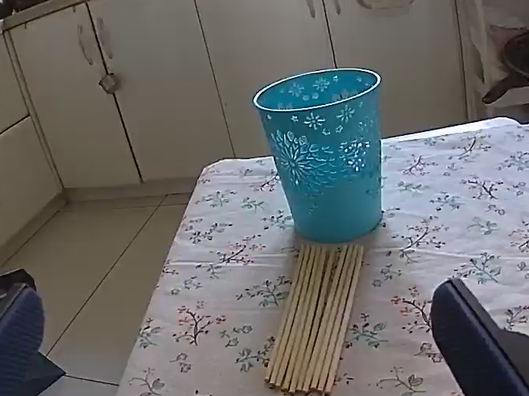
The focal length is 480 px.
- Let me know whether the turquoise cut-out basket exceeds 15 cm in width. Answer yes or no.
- no
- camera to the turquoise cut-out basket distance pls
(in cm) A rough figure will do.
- The depth is 43 cm.
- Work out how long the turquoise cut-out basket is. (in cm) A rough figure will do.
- That's around 19 cm.
